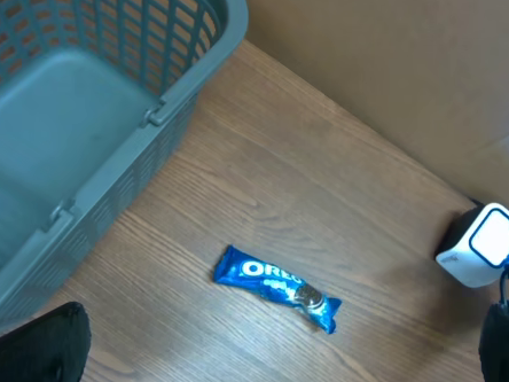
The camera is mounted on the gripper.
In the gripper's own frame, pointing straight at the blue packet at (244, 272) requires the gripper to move down.
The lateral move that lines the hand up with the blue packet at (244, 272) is 5.0 cm to the left.
